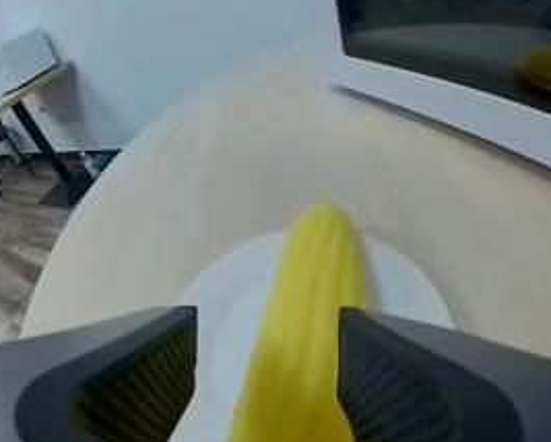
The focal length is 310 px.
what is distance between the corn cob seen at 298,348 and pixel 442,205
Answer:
5.8 inches
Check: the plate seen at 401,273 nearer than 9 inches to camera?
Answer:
yes
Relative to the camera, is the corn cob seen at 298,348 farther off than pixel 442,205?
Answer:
no
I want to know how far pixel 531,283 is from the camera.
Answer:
6.0 inches
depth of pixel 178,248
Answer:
9.4 inches
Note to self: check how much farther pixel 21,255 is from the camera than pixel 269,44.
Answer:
14.1 inches
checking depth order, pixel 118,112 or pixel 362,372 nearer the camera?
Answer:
pixel 362,372
